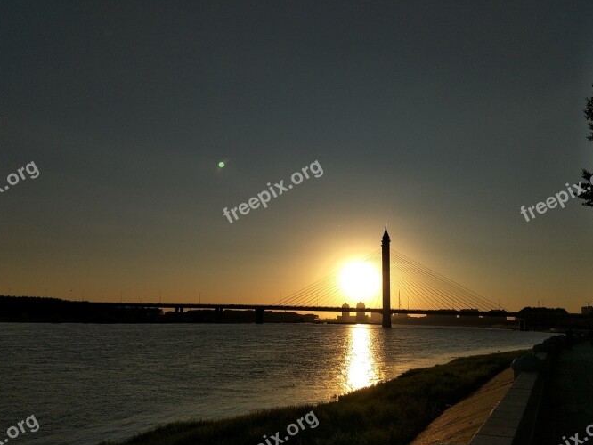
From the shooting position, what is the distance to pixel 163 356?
2305 inches

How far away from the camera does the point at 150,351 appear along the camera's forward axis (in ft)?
216

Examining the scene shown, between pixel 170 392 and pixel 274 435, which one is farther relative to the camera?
pixel 170 392

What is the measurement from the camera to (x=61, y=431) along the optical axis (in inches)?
785

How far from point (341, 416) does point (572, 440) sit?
7293mm

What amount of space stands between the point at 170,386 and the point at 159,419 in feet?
37.8

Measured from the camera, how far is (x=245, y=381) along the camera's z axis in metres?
35.3

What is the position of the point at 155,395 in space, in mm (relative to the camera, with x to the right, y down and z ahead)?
(-7643, 9387, 28913)

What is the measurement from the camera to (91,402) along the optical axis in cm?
2685

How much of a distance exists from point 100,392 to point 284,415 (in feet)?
57.7

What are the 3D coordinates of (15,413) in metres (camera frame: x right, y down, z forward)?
(-12.58, 8.56, 23.88)

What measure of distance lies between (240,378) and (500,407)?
29067 mm

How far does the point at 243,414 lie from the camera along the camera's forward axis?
20.8m

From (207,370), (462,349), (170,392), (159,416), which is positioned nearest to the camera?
(159,416)

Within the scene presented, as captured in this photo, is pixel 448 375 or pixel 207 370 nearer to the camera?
pixel 448 375

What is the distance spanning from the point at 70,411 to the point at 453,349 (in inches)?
2535

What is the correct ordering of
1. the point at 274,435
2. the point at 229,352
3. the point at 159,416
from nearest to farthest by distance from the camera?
the point at 274,435 → the point at 159,416 → the point at 229,352

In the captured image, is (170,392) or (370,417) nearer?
(370,417)

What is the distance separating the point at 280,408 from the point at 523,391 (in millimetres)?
10818

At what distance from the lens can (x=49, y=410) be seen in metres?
24.6

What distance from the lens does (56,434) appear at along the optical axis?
63.5ft

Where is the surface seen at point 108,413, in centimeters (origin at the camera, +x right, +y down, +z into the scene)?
(-830, 842, 2352)

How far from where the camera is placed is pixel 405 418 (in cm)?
1475
